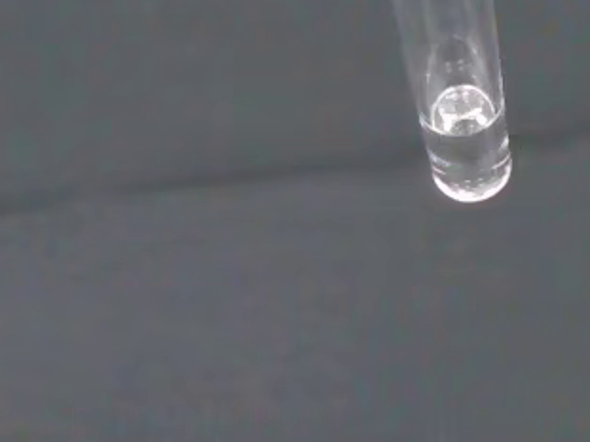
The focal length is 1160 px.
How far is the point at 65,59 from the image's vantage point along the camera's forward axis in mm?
631

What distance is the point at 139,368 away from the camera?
492 millimetres

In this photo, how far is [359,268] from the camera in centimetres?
50.5

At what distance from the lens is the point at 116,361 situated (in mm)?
496

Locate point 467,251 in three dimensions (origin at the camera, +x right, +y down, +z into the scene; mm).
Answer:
(74, 13, 502)

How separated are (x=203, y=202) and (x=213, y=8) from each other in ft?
0.47

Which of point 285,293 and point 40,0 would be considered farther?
point 40,0

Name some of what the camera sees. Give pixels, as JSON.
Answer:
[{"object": "test tube", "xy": [442, 40]}]

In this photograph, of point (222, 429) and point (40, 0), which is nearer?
point (222, 429)

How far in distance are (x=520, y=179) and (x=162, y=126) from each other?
181 mm

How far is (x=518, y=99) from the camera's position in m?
0.55

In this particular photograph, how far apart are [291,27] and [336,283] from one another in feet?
0.57

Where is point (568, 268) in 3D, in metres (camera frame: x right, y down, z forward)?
(0.112, 0.019, 0.488)

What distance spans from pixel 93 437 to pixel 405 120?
208mm

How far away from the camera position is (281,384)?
47.5 centimetres

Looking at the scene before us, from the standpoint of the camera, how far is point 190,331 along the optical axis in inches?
19.67

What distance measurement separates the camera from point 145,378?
19.22 inches

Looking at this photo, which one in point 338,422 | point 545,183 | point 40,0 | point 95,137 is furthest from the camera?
point 40,0
